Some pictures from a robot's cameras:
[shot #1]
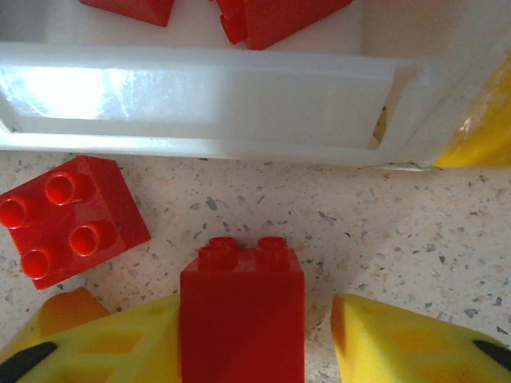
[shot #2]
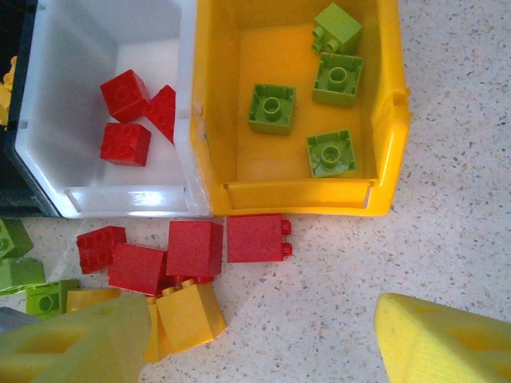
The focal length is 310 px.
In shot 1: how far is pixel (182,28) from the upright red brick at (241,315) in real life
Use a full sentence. Measured in 3D, the distance from the upright red brick at (241,315) to pixel (182,28) is 9.4 centimeters.
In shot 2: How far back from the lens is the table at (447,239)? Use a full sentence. The scene depth at the table at (447,239) is 22.0 centimeters.
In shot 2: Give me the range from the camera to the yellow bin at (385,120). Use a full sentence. Relative to the camera, the yellow bin at (385,120) sits at a depth of 17.5 centimeters.
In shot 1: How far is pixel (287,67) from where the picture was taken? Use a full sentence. Relative to the camera, pixel (287,67) sits at a depth of 6.4 centimeters.
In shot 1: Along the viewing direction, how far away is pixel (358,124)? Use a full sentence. The distance between the lens and pixel (358,124) is 7.0 centimeters.
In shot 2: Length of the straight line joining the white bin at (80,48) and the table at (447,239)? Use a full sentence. The distance from the white bin at (80,48) to the table at (447,239) is 31.6 centimeters.
